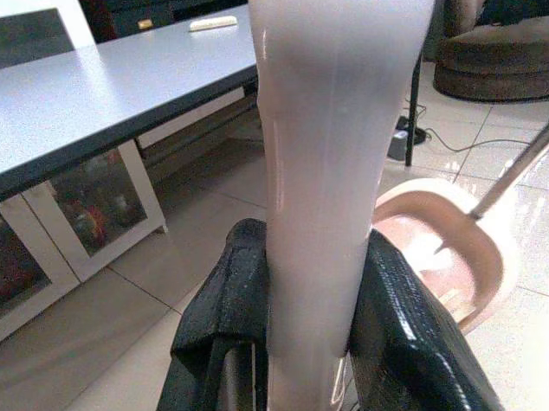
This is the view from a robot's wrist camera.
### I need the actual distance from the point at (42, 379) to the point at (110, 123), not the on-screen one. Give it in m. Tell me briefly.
Around 0.82 m.

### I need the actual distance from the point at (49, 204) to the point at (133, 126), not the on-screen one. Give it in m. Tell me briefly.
Around 0.72 m.

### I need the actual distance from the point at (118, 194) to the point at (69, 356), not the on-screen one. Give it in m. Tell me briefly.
Around 0.47 m.

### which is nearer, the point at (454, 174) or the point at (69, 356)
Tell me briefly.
The point at (69, 356), by the look of it.

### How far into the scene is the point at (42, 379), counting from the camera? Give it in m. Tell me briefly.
It's 0.87 m away.

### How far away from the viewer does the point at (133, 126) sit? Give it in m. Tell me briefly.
Around 0.39 m.

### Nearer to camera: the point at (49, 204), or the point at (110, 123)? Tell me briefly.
Looks like the point at (110, 123).

